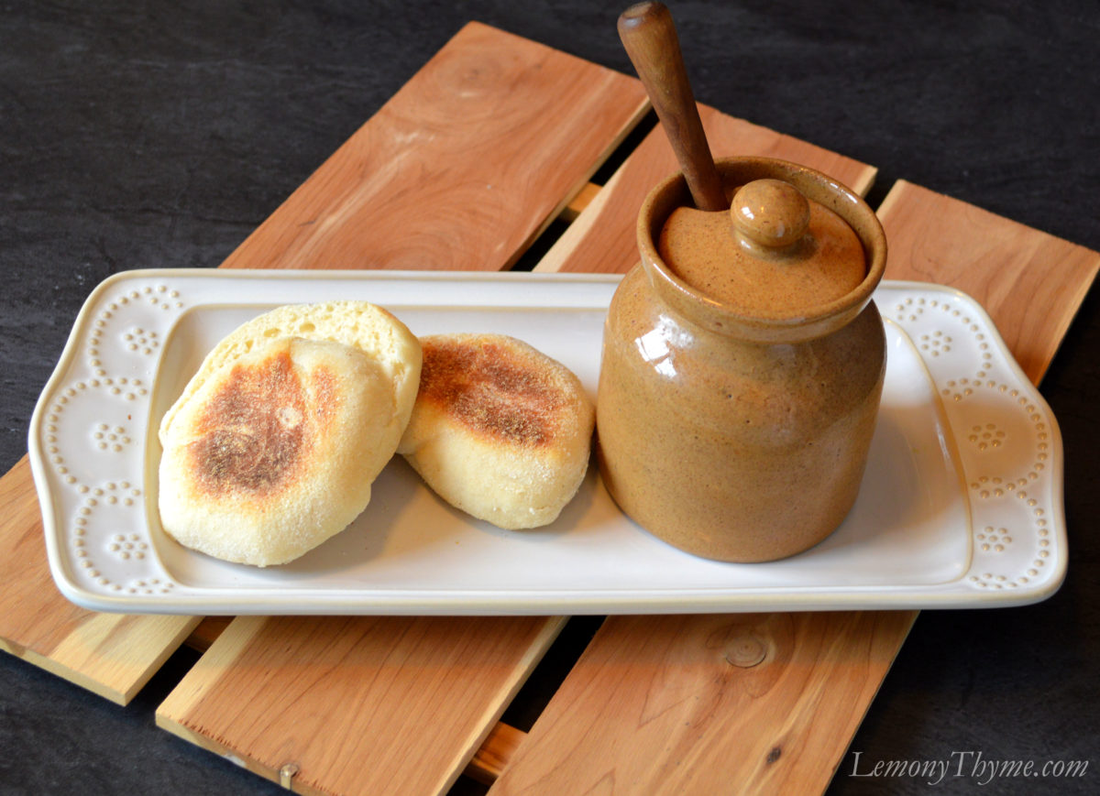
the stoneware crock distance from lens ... 558 mm.
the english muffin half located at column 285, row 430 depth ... 590 mm.
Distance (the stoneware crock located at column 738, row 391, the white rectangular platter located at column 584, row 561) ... 85 mm.
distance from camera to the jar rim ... 534 mm.
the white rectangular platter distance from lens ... 602 mm.
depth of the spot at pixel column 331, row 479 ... 578 mm.
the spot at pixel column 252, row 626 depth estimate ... 598 mm.
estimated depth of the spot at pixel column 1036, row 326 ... 717 mm.
